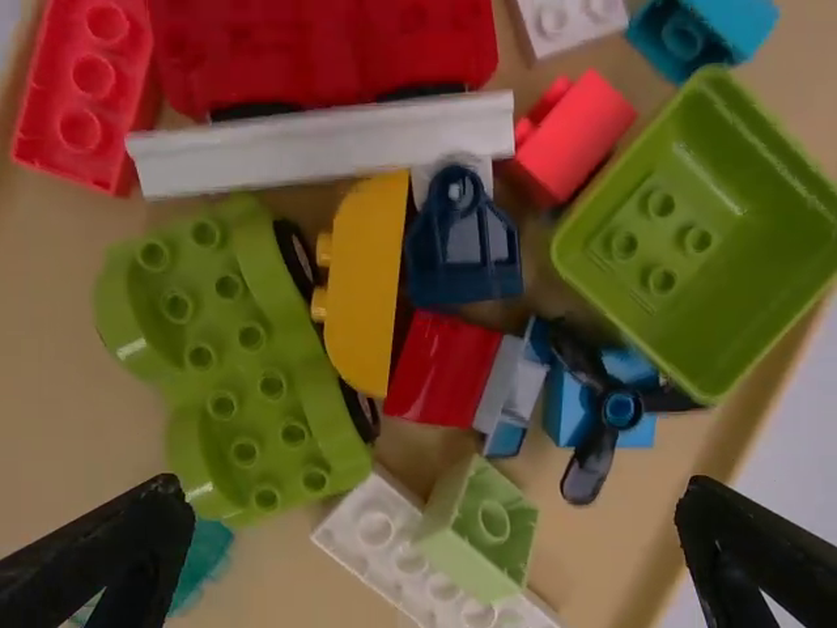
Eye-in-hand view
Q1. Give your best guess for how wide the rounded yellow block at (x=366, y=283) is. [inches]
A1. 0.8 in, roughly.

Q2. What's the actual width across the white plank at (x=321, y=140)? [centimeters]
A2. roughly 1.8 cm

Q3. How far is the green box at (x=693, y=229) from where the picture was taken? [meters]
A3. Depth: 0.156 m.

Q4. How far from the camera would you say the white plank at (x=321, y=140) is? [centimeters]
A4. It's 13.3 cm away.

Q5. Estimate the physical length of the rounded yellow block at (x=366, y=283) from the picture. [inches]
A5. My estimate is 2.3 in.

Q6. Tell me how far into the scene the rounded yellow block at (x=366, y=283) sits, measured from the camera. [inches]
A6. Looks like 5.7 in.

